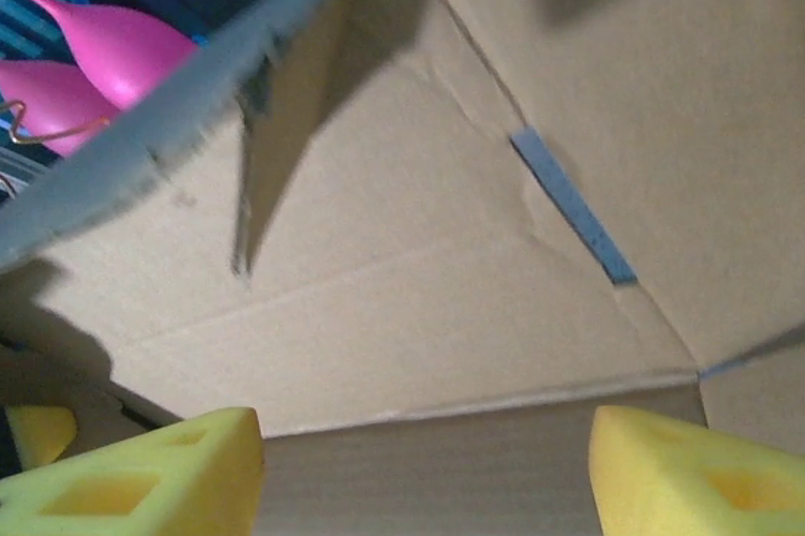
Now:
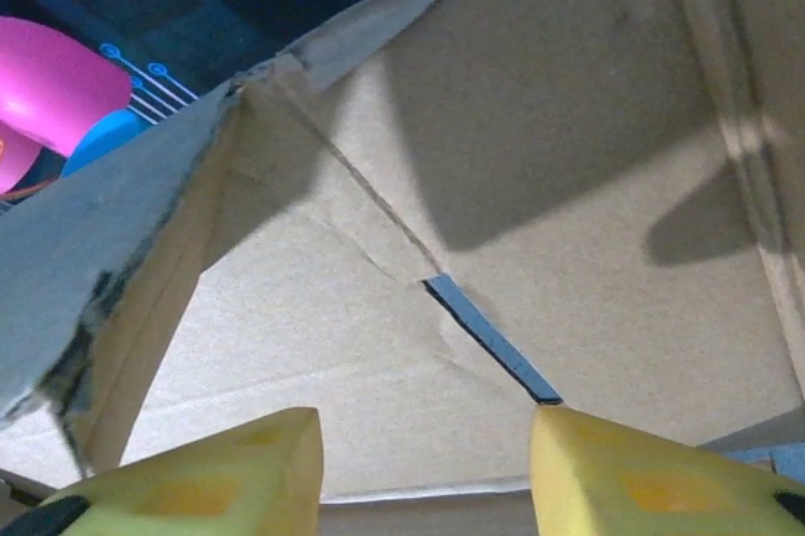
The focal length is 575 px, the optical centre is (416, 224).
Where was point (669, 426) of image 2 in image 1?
[748, 312]
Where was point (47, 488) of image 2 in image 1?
[150, 405]
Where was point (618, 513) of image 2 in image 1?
on the gripper
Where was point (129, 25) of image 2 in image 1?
[218, 18]
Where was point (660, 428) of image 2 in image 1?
[739, 314]
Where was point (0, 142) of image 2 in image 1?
[107, 122]
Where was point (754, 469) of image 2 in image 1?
on the gripper
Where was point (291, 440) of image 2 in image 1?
on the gripper
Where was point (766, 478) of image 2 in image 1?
on the gripper
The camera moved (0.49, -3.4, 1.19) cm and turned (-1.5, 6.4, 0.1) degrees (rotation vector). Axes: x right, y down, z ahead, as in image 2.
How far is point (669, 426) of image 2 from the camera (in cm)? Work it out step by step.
In image 1: (748, 312)
Lens distortion: small
Corrected for the turn = (748, 312) rotated by (1.5, -6.4, -0.1) degrees = (666, 292)
Parallax in y = 292 − 426 = -134 px
Pixels from centre = 292 − 224 = 68 px
Depth = (focal length × move down − pixels from centre × move ahead) / parallax = (575 × (-3.4) − 68 × 1.19) / (-134) = (-1955 − 80.92) / (-134) = -2035.92 / (-134) = 15.2 cm
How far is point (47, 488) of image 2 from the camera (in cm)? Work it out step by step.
In image 1: (150, 405)
Lens distortion: small
Corrected for the turn = (150, 405) rotated by (1.5, -6.4, -0.1) degrees = (70, 400)
Parallax in y = 400 − 488 = -88 px
Pixels from centre = 400 − 224 = 176 px
Depth = (focal length × move down − pixels from centre × move ahead) / parallax = (575 × (-3.4) − 176 × 1.19) / (-88) = (-1955 − 209.44) / (-88) = -2164.44 / (-88) = 24.6 cm
